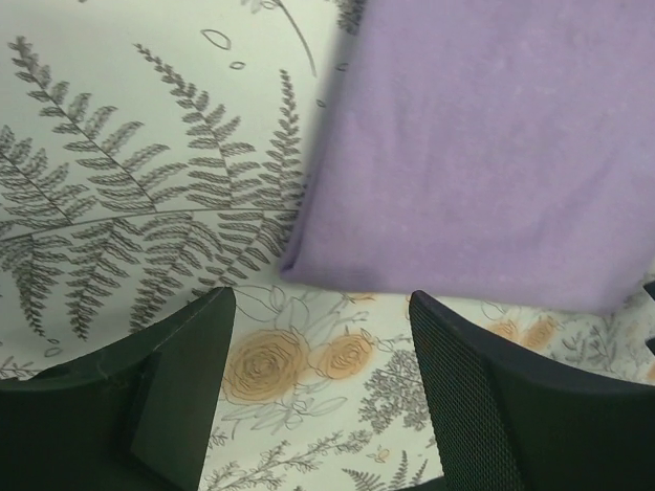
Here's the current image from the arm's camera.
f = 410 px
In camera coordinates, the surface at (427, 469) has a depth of 27.6 centimetres.
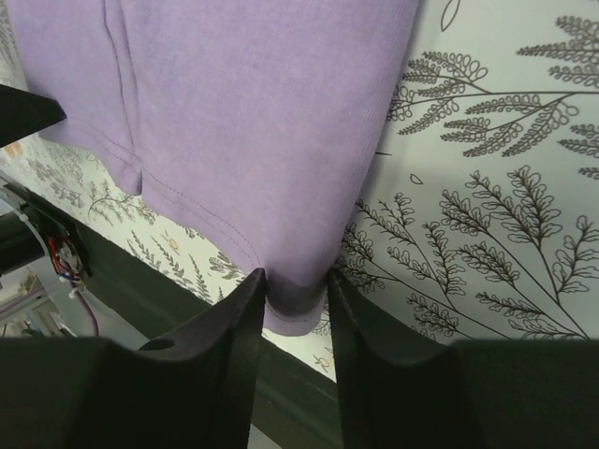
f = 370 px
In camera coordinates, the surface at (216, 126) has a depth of 14.4 centimetres.
